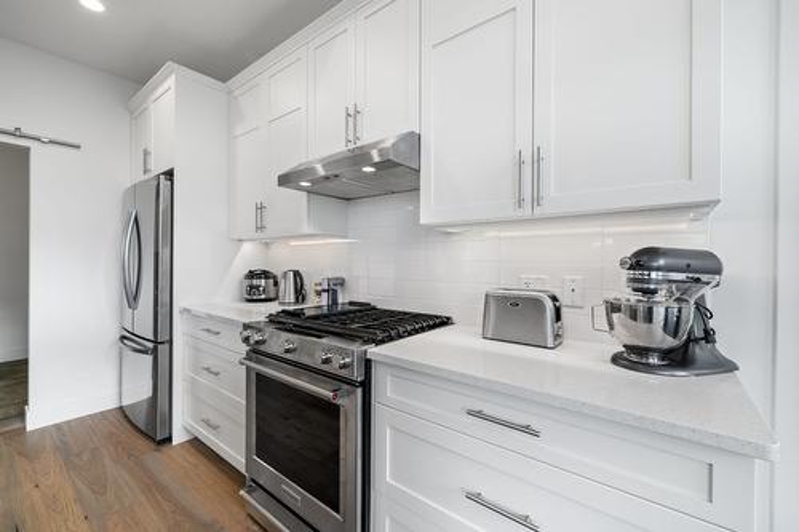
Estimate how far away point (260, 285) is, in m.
2.666
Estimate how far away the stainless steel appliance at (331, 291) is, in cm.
227.7
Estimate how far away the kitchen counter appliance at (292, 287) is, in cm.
251.2
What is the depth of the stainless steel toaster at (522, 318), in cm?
138.7
